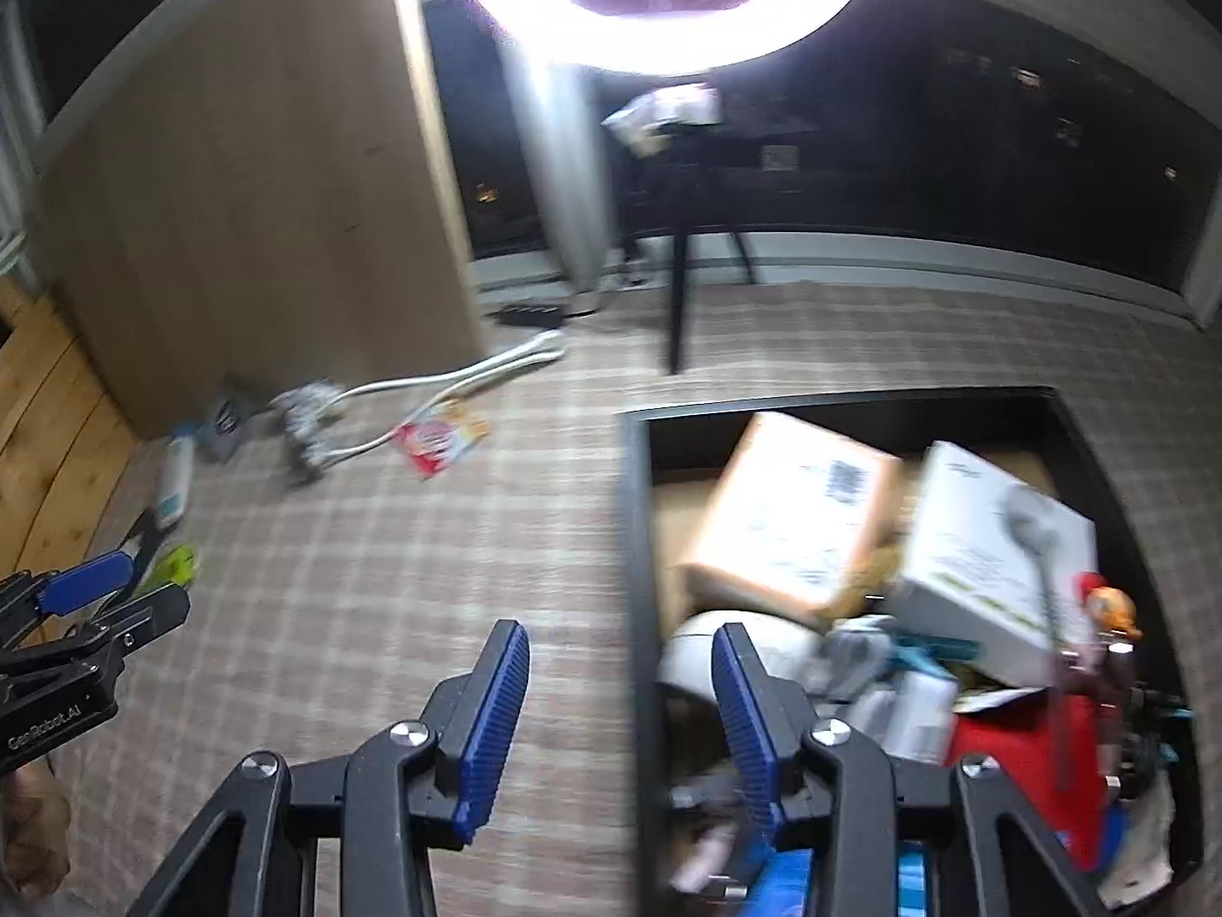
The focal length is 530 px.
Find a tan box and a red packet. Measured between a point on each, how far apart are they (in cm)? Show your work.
Tan box: at (804, 500), depth ≈ 25.0 cm
Red packet: at (448, 427), depth ≈ 38.6 cm
Difference in the image plane ≈ 22.9 cm
Depth difference = 38.6 - 25.0 = 13.6 cm
Total distance = √(difference in the image plane² + depth difference²) = √(22.9² + 13.6²) = 26.6 cm
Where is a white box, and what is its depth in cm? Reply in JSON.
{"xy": [965, 581], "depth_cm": 20.0}
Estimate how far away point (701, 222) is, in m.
0.45
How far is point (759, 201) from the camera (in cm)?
43.5
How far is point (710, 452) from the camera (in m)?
0.32
